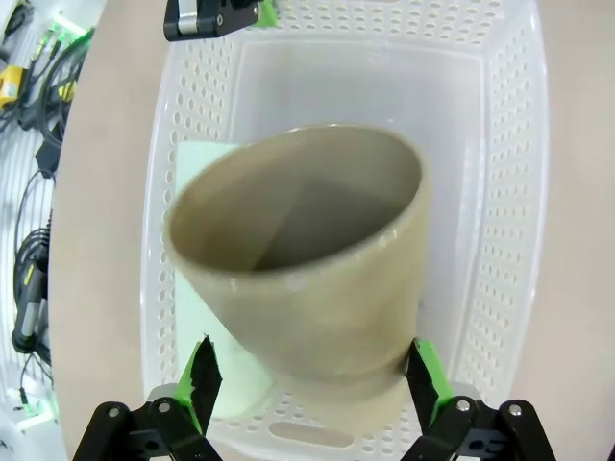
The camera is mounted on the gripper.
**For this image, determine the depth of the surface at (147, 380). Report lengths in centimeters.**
19.2 cm.

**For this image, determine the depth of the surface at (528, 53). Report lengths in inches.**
5.7 in.

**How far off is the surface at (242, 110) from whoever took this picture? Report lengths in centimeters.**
26.0 cm.

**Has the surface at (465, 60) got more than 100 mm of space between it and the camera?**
Yes.

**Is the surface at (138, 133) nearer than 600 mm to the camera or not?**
Yes.

